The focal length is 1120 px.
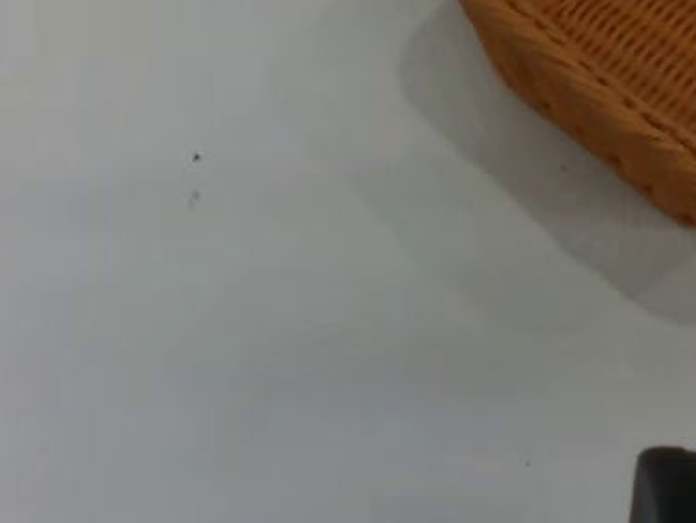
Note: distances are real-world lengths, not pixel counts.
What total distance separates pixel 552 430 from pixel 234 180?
0.179 metres

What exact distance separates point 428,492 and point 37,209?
215mm

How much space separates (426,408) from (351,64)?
0.572ft

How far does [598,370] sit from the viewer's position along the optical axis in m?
0.449

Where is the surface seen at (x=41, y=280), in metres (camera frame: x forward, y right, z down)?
(0.488, -0.131, 0.008)

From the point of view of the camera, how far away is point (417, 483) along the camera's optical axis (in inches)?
17.06

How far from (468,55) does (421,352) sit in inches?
5.97

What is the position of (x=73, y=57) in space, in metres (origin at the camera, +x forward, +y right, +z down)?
(0.541, -0.130, -0.097)

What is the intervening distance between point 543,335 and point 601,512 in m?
0.076

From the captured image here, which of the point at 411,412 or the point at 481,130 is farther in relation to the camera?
the point at 481,130

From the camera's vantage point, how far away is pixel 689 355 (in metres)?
0.448

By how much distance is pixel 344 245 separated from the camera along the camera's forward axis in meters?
0.484

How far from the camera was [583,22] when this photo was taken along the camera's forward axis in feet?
1.681

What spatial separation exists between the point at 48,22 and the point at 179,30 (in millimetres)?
64

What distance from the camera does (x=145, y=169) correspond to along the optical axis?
510 millimetres

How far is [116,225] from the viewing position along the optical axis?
1.633ft

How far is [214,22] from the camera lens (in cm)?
54.5

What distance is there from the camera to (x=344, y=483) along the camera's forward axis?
0.436m

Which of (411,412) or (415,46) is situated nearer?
(411,412)

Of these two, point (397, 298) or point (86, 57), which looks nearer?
point (397, 298)

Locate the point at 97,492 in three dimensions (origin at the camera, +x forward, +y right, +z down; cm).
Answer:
(44.2, -9.7, 9.0)
